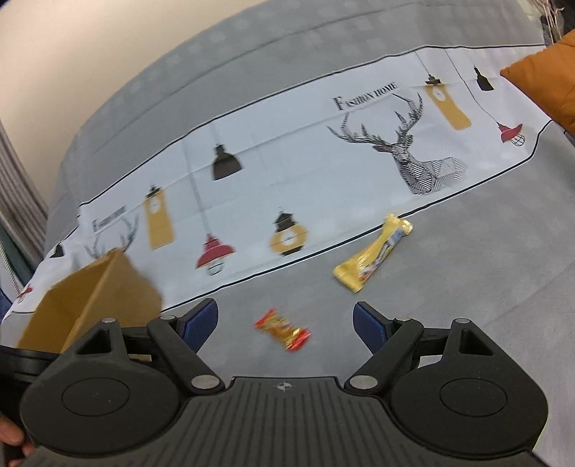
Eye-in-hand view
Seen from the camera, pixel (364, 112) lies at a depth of 44 cm.
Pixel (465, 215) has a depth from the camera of 31 cm.
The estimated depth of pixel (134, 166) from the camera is 52 cm.
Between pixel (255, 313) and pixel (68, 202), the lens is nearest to pixel (255, 313).
